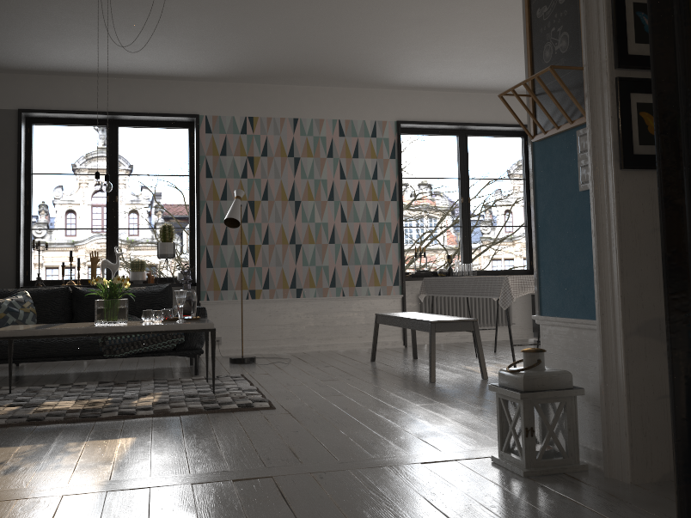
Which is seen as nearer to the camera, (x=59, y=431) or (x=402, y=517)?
(x=402, y=517)

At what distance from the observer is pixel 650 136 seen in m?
2.91

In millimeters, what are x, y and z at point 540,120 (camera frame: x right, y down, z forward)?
(898, -638, 3466)

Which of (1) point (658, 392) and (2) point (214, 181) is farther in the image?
(2) point (214, 181)

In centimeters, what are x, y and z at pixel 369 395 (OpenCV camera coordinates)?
(17, 92, 521)

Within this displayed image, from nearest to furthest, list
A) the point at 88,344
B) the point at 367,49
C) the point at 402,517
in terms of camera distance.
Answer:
the point at 402,517 → the point at 88,344 → the point at 367,49

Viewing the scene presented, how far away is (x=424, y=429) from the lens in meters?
3.99

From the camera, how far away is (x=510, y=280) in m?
5.84

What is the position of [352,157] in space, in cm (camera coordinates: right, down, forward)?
(8, -117, 869)

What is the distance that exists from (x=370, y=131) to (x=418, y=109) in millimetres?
662

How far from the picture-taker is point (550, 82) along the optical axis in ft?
11.0

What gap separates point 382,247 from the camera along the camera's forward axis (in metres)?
8.74

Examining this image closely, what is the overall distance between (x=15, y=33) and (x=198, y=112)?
216cm

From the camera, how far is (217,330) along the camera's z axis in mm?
8257

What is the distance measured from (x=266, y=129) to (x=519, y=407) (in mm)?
5983

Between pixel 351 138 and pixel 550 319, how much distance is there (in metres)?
5.62

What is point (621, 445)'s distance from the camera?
9.49 feet

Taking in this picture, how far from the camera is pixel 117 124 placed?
27.1ft

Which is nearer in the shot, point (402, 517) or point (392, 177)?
point (402, 517)

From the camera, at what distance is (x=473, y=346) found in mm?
8584

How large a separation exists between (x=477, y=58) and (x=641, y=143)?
16.4 feet

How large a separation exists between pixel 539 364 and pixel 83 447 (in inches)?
87.3

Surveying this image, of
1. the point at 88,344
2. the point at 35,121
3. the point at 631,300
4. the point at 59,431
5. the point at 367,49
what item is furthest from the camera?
the point at 35,121
